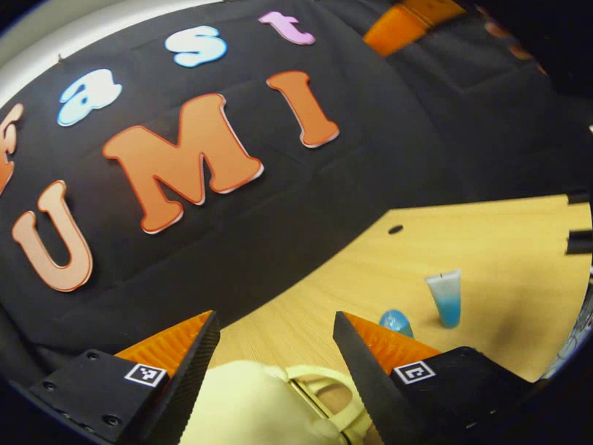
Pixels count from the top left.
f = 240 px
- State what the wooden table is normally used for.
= Holding things on its surface
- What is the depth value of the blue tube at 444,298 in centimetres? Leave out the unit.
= 25.7
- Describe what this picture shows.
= A gripper with black and orange fingers reaches over a pale yellow object with a handle on a wooden table, in front of a black cloth decorated with colourful letters.
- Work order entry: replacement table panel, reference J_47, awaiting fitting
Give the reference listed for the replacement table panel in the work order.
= The reference for the replacement table panel is J_47.
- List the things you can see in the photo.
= A pale yellow object with a handle, a blue and white tube, a small rounded blue item, a wooden table, a black cloth with colourful letters, and gripper fingers are in view.
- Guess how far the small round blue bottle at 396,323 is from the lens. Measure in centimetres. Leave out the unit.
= 23.0
